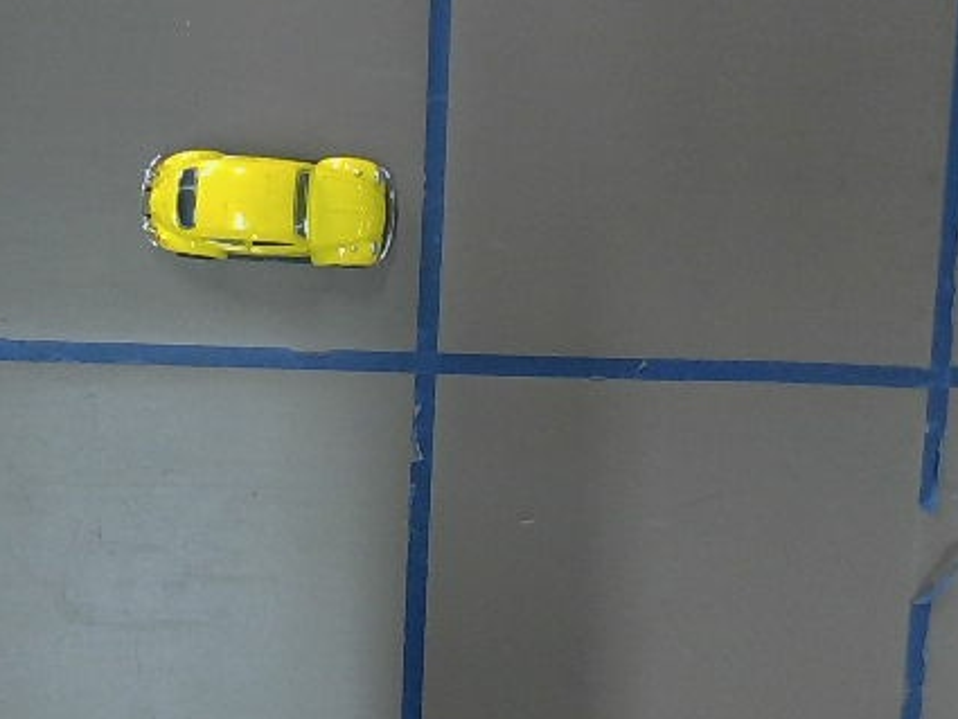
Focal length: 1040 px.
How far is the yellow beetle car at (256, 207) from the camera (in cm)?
46.7
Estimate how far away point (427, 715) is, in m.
0.50
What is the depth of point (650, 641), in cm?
50.0
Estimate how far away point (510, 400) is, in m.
0.49
